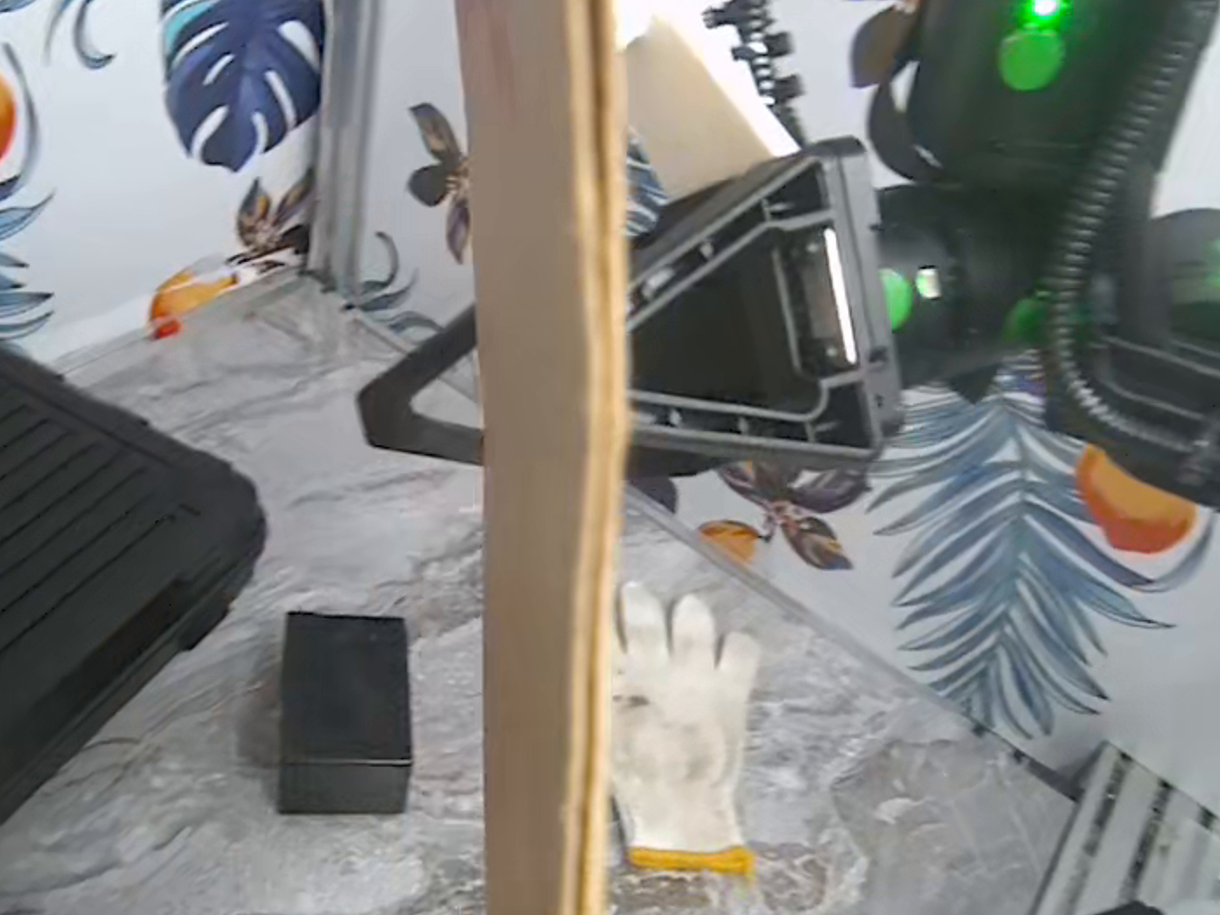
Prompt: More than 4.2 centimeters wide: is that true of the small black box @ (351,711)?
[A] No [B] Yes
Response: B

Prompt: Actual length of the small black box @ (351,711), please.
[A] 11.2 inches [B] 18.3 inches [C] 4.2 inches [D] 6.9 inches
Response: C

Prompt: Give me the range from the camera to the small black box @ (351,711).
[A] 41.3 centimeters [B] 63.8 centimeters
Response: B

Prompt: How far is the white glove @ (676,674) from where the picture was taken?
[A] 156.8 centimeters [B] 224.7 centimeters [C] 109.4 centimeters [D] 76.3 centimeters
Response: D

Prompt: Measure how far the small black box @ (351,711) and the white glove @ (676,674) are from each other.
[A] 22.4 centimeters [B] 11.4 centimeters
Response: A

